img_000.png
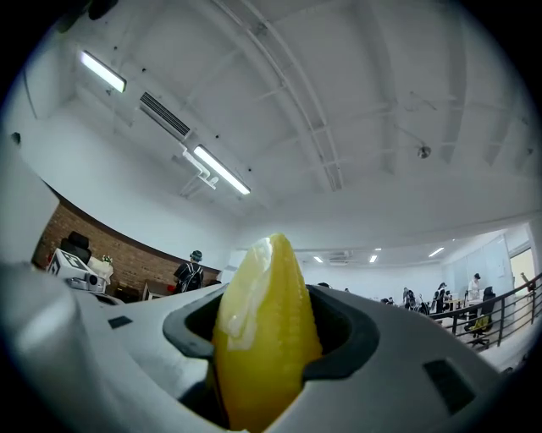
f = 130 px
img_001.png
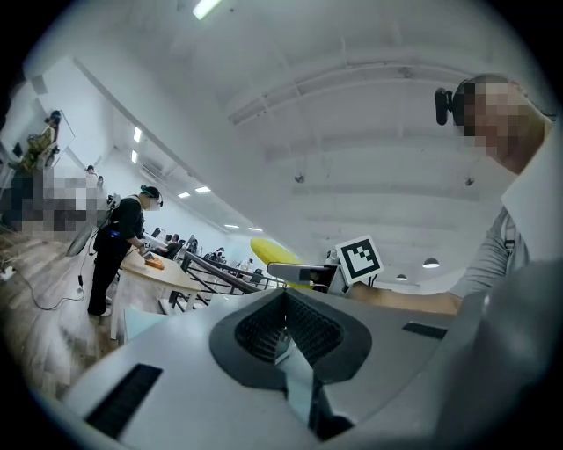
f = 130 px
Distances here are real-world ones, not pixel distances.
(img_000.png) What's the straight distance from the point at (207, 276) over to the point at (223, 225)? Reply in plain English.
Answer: It's about 4.8 ft.
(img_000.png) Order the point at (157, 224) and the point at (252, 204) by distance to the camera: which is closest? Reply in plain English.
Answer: The point at (157, 224) sits closer.
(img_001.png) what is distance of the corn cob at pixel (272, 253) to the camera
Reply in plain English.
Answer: I'd say 0.8 ft.
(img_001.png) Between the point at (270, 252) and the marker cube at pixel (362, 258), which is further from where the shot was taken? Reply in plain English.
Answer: The point at (270, 252) is further.
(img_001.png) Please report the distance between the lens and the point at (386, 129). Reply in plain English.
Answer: The depth is 5.2 ft.
